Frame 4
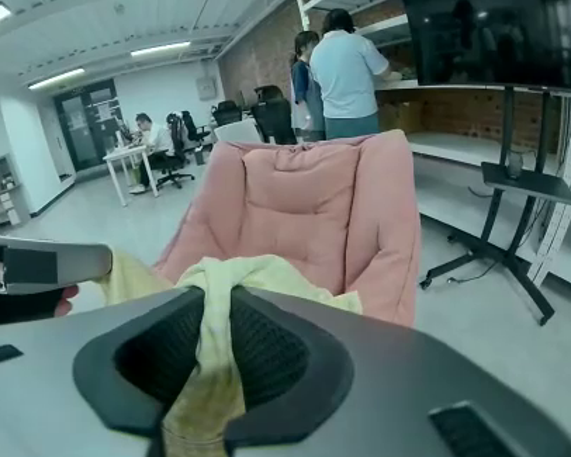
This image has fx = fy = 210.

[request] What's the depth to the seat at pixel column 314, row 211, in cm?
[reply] 64.5
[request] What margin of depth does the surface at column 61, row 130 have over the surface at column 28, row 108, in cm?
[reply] 99.5
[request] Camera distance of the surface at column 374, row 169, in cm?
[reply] 54.6
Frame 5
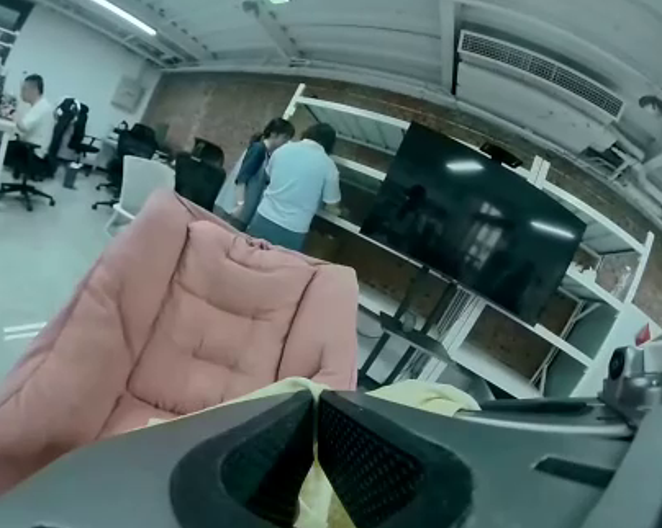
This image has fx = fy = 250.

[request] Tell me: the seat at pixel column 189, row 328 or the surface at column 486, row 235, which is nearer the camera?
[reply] seat at pixel column 189, row 328
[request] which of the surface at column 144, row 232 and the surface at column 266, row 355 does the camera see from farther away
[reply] surface at column 266, row 355
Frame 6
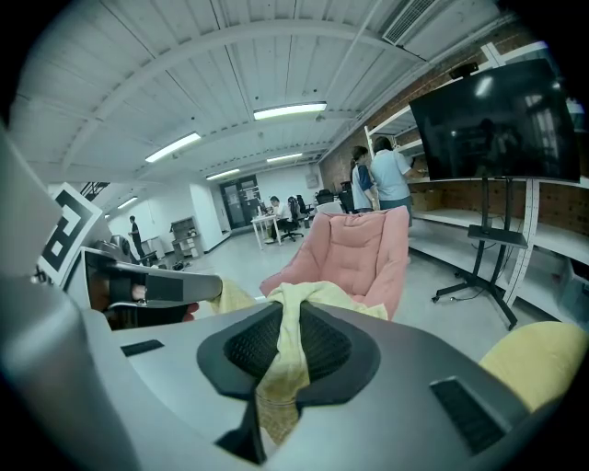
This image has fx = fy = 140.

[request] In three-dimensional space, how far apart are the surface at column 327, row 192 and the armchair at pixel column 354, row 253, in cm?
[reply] 320.7
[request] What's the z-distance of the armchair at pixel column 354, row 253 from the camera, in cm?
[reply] 80.2
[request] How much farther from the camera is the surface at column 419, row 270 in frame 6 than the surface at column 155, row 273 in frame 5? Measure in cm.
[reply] 71.8
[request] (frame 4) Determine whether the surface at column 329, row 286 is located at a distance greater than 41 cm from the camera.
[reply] yes
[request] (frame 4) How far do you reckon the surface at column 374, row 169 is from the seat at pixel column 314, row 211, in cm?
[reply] 20.3
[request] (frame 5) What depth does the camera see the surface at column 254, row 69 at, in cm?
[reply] 285.4
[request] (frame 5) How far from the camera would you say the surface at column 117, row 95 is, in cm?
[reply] 310.7
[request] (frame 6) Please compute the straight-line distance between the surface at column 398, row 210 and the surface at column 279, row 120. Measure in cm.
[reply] 294.0
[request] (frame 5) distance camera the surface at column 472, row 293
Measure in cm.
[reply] 130.7
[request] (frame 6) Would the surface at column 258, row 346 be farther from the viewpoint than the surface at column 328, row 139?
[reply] no
